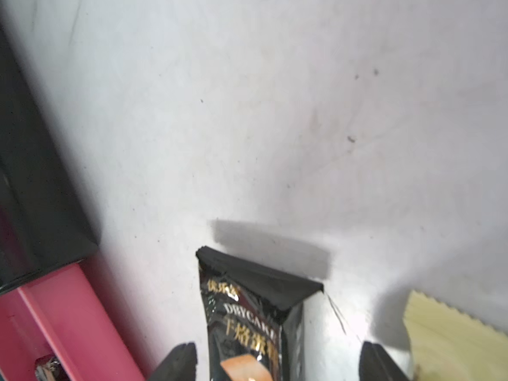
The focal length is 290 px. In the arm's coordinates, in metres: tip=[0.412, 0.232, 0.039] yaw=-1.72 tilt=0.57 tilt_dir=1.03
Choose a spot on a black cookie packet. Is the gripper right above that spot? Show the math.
Black cookie packet: pixel (252, 296)
Going straight down, the gripper lands at: (292, 348)
Error right in the picture: about -0.015 m
Error up in the picture: about 0.016 m
Picture right, in the arm's axes = (cos(yaw), sin(yaw)) = (cos(-1.72), sin(-1.72)) = (-0.149, -0.989)
Picture up, in the arm's axes = (-sin(yaw), cos(yaw)) = (0.989, -0.149)
Move = error right * picture right + error up * picture up = -0.015 * (-0.149, -0.989) + 0.016 * (0.989, -0.149) = (0.018, 0.012) m
Goal = tip + move = (0.412, 0.232) + (0.018, 0.012) = (0.430, 0.244) m
Length of the move = sqrt(0.018^2 + 0.012^2) = 0.022 m
Lined up (within 0.02 m)? 0.022 >= 0.02, so no
